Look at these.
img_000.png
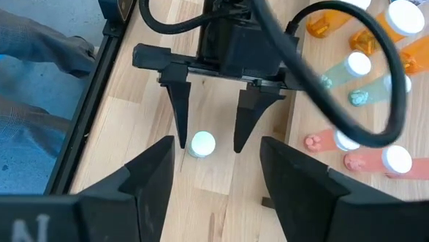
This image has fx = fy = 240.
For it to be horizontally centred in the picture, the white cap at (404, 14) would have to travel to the left.
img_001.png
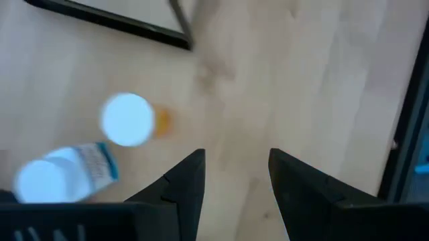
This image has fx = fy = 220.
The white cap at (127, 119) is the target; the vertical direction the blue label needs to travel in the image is up.
